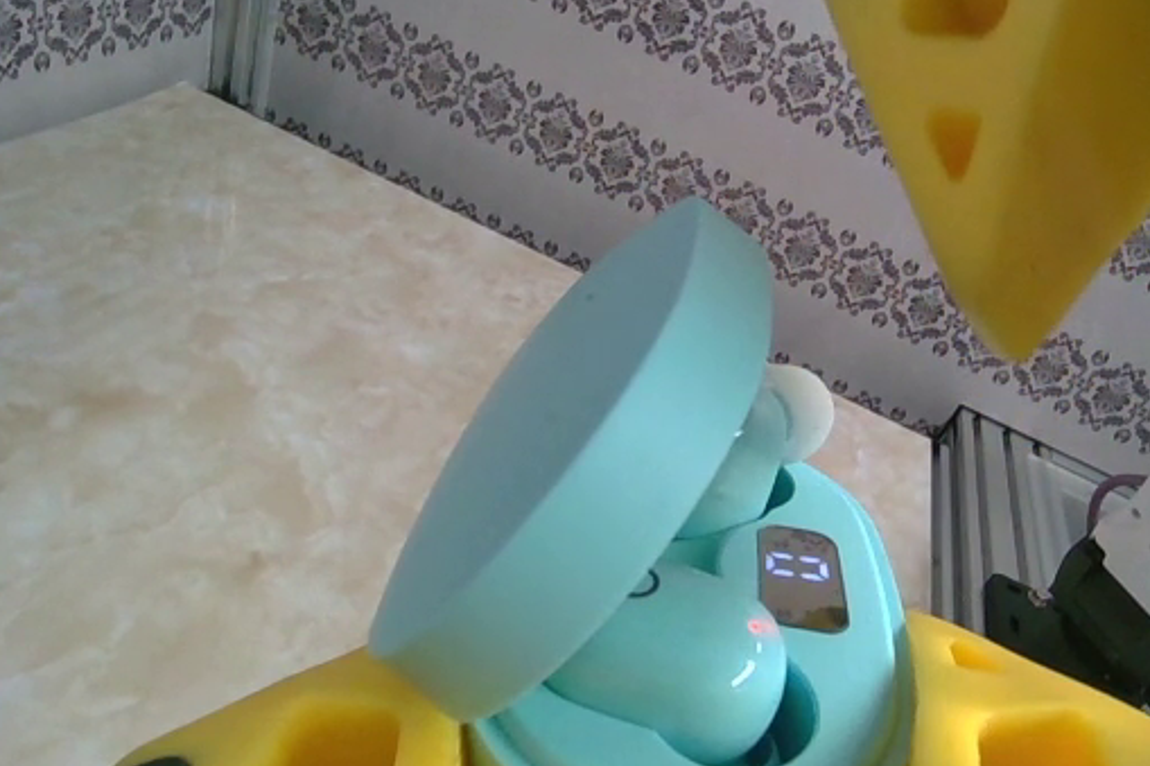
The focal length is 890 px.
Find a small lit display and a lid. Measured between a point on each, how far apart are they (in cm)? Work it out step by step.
Small lit display: pixel (800, 577), depth: about 8.8 cm
Lid: pixel (581, 453), depth: about 6.1 cm
Gap across the image: about 2.4 cm
Depth gap = 8.8 - 6.1 = 2.7 cm
Straight-line distance = sqrt(gap across the image^2 + depth gap^2) = sqrt(2.4^2 + 2.7^2) = 3.6 cm
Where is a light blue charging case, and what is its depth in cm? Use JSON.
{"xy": [717, 758], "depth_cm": 7.2}
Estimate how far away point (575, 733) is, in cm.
7.0
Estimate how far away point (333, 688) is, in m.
0.073
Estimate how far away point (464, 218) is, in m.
0.750
